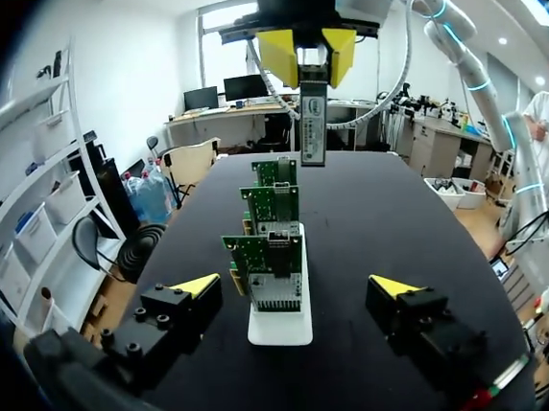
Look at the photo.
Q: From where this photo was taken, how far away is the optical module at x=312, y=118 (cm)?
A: 9.4
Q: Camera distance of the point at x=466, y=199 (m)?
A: 1.352
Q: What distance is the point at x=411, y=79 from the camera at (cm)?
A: 203.0
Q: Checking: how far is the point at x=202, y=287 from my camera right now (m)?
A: 0.090
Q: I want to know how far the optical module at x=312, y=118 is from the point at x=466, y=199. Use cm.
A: 230.0
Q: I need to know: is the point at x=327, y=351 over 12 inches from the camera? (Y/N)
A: N.
